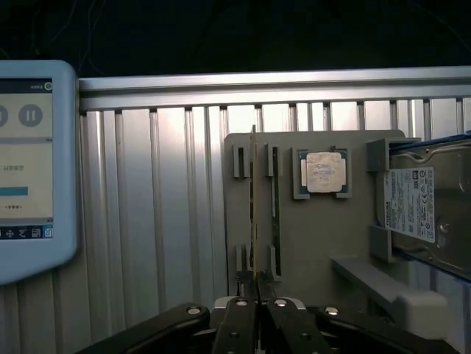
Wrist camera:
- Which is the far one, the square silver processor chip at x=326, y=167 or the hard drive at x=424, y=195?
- the square silver processor chip
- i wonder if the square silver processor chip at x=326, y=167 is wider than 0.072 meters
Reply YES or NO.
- NO
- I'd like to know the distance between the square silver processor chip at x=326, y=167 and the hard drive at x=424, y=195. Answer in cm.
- 9.7 centimeters
